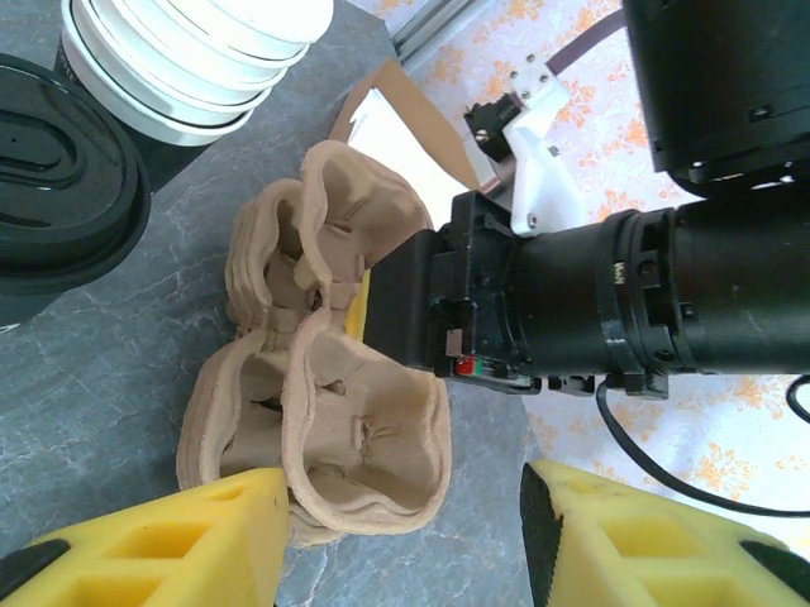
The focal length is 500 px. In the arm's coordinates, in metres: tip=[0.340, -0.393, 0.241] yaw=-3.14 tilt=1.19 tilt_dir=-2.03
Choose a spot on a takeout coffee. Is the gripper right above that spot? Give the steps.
Takeout coffee: pixel (56, 165)
Going straight down, the gripper lands at: (48, 550)
Gap right in the picture ≈ -0.065 m
Gap up in the picture ≈ 0.108 m
Picture right, in the arm's axes = (cos(yaw), sin(yaw)) = (cos(-3.14), sin(-3.14)) = (-1.000, -0.002)
Picture up, in the arm's axes = (-sin(yaw), cos(yaw)) = (0.002, -1.000)
Move = gap right · picture right + gap up · picture up = -0.065 · (-1.000, -0.002) + 0.108 · (0.002, -1.000) = (0.065, -0.108) m
Goal = tip + move = (0.340, -0.393) + (0.065, -0.108) = (0.405, -0.501) m
Distance to move = √(0.065² + (-0.108)²) = 0.126 m
Lined up (within 0.02 m)? 0.126 ≥ 0.02, so no
